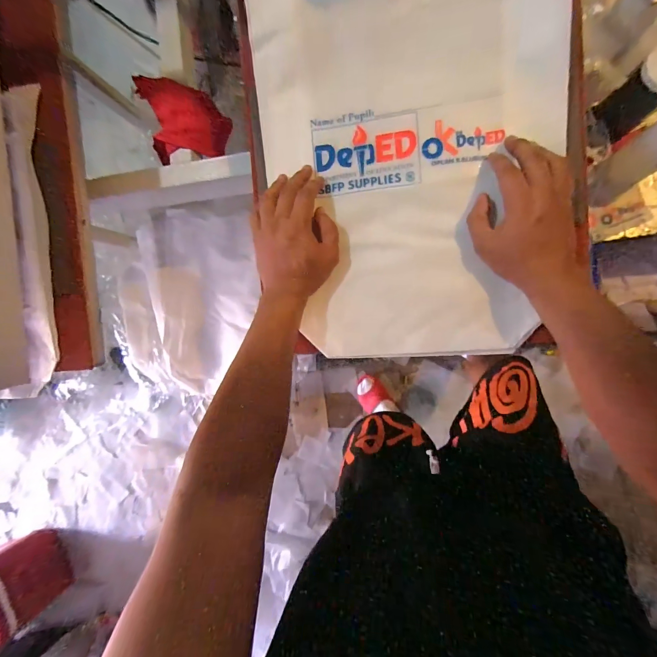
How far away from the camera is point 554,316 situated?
0.350m

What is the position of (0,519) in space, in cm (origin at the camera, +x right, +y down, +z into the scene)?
(-177.6, 103.4, 178.8)

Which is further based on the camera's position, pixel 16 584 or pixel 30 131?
pixel 16 584

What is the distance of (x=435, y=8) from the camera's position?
1.263 feet

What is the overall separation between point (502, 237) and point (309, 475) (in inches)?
53.51

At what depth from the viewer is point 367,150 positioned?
1.348 ft

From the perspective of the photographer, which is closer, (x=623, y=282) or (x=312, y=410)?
(x=623, y=282)

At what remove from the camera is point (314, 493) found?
4.812 feet

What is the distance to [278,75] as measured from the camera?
40.8 cm

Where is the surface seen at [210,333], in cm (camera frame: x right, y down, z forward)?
(-30.3, 1.2, 84.6)

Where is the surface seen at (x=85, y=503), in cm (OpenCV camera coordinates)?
(-125.5, 90.3, 170.5)

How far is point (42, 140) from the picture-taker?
0.480 meters

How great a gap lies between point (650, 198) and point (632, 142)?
0.157 meters

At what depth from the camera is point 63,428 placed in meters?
1.663

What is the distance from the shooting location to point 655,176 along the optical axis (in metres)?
0.749

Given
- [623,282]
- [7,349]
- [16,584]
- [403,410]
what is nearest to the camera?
[7,349]

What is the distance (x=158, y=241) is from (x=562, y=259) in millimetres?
858

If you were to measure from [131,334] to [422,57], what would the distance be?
3.089 ft

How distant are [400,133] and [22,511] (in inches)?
98.96

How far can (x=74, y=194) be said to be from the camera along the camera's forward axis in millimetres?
514

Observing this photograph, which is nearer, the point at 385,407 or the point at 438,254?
the point at 438,254

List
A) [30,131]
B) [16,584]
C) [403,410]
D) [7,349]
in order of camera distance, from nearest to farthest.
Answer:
[7,349] < [30,131] < [403,410] < [16,584]

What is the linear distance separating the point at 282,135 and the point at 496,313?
0.346 meters
